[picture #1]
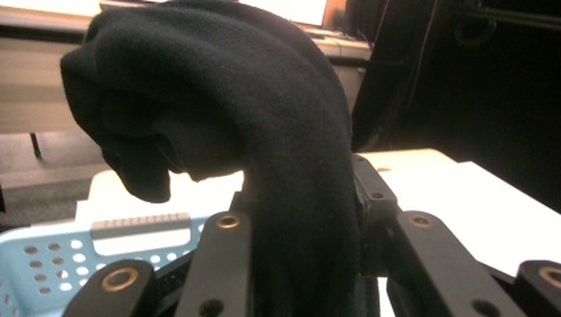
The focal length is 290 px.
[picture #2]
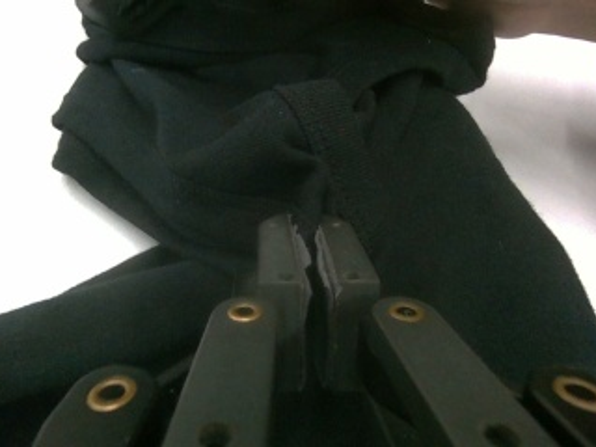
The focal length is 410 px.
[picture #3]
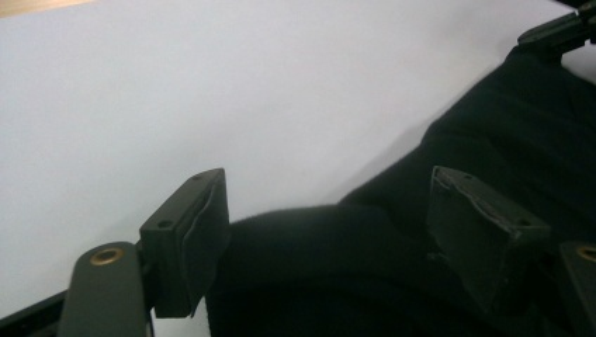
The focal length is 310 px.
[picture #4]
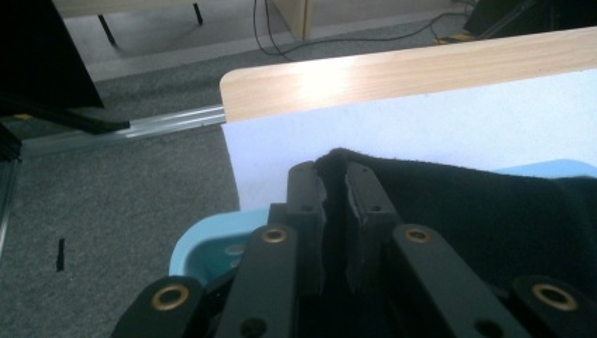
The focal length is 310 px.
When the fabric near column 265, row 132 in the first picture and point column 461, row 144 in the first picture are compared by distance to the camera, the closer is the fabric near column 265, row 132 in the first picture.
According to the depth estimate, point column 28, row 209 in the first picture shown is one thousand one hundred seventy-eight millimetres from the camera.
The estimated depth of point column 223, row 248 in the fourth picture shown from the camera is one hundred twenty-nine millimetres.
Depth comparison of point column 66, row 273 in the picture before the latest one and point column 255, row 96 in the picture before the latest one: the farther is point column 255, row 96 in the picture before the latest one.
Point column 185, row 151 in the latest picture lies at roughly one thousand eighty-one millimetres from the camera.
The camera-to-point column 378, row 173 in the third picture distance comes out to one hundred seventy-six millimetres.
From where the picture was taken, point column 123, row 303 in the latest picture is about seven hundred ninety-eight millimetres away.
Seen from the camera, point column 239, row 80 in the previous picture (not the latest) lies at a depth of two hundred eight millimetres.
